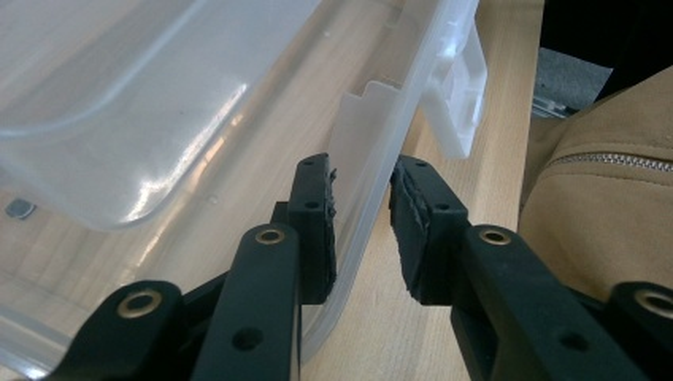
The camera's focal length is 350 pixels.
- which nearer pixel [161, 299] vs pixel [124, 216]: Pixel [161, 299]
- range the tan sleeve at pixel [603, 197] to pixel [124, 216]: 249 millimeters
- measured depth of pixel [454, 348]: 171 millimeters
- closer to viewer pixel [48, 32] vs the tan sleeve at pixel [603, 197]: The tan sleeve at pixel [603, 197]
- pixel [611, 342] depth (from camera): 48 millimeters
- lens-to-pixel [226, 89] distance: 224 millimeters
